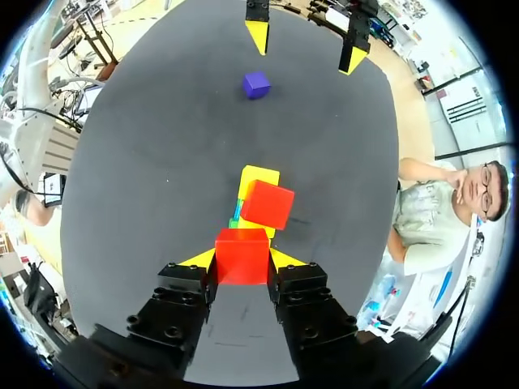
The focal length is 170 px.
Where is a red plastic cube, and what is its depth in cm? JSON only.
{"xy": [268, 204], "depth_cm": 11.6}
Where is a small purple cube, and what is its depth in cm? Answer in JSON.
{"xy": [256, 85], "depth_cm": 21.7}
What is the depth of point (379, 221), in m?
0.27
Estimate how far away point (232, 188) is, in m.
0.23
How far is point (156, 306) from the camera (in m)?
0.05
